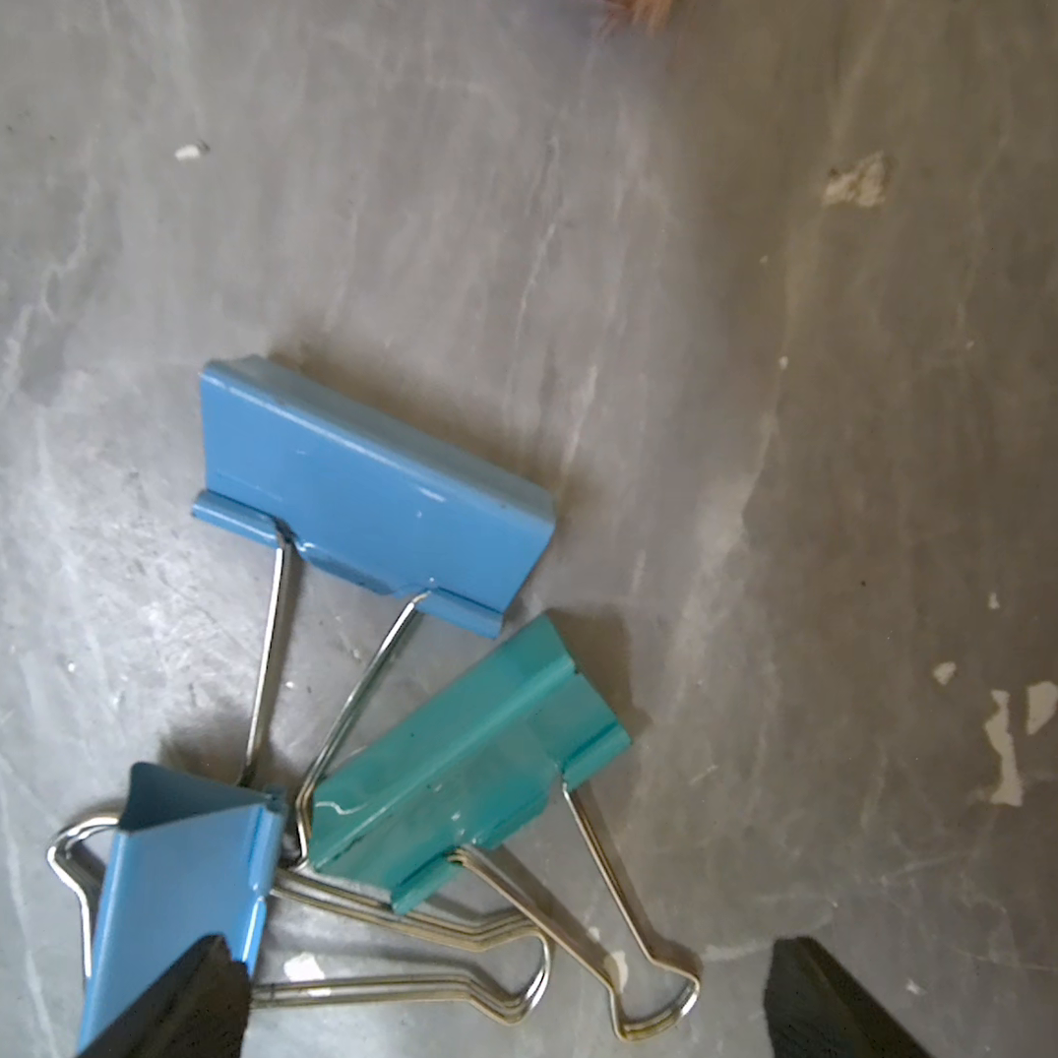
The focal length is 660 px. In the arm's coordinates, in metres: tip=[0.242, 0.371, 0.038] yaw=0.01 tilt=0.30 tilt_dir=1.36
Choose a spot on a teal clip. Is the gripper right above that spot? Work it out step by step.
Teal clip: pixel (459, 784)
Going straight down, the gripper lands at: (489, 861)
Offset right in the image ~ -0.006 m
Offset up in the image ~ 0.017 m
Image right, in the arm's axes = (cos(yaw), sin(yaw)) = (cos(0.01), sin(0.01)) = (1.000, 0.010)
Image up, in the arm's axes = (-sin(yaw), cos(yaw)) = (-0.010, 1.000)
Move = offset right * image right + offset up * image up = -0.006 * (1.000, 0.010) + 0.017 * (-0.010, 1.000) = (-0.006, 0.017) m
New position = tip + move = (0.242, 0.371) + (-0.006, 0.017) = (0.236, 0.388) m
Length of the move = sqrt((-0.006)**2 + 0.017**2) = 0.018 m
Lined up (within 0.02 m)? 0.018 < 0.02, so yes
